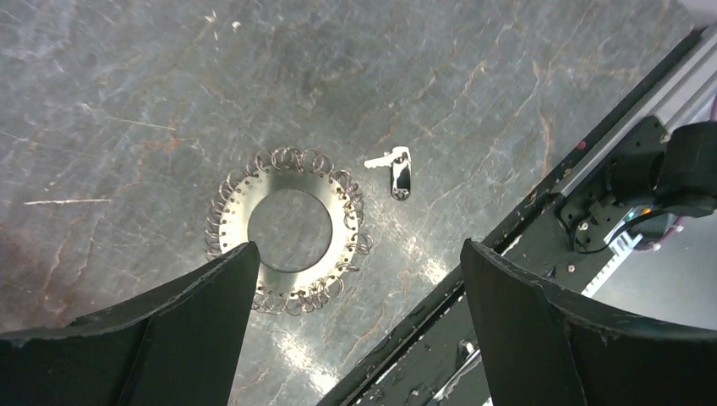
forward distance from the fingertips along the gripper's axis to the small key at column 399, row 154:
219 mm
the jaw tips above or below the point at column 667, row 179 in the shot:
below
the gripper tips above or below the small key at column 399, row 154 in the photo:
below
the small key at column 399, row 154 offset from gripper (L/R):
right 41 mm
